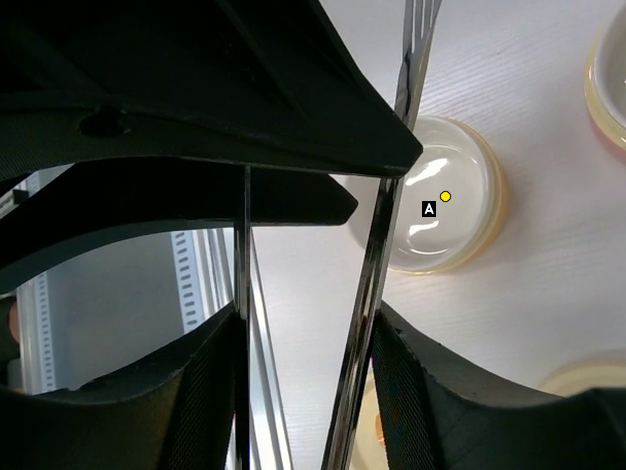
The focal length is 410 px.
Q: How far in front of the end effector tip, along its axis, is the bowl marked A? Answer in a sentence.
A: The remaining forward travel before the fingers are even with the bowl marked A is 15.2 cm.
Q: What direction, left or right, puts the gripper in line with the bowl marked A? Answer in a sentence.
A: Relative to my fingers, the bowl marked A is on my right.
